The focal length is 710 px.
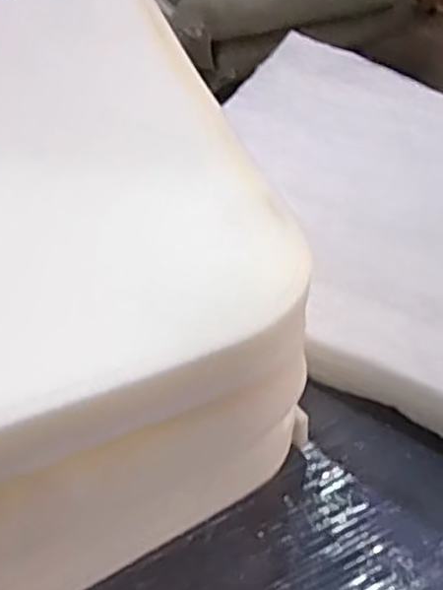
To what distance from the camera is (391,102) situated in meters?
1.02

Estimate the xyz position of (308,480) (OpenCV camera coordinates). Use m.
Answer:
(0.087, 0.184, 0.725)

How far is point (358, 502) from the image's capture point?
71.7cm

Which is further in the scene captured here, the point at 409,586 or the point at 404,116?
the point at 404,116

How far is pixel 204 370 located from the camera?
40.5 cm

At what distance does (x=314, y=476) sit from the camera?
727 mm

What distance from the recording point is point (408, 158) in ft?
3.17

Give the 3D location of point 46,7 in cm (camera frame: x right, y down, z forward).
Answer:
(-15.6, -25.8, 61.9)

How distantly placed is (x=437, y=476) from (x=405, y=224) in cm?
29.9

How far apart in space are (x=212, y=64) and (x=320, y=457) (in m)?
0.63

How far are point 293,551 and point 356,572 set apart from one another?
0.06 meters

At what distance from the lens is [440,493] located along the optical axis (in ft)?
2.36

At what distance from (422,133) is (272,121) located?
0.21m

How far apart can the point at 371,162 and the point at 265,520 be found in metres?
0.51

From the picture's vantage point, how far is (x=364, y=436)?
754 millimetres

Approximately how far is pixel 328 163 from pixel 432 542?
1.670 ft

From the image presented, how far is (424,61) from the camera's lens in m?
2.16

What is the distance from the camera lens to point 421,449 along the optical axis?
2.445 ft

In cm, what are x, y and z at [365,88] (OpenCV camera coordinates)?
(21.4, -30.7, 103.7)
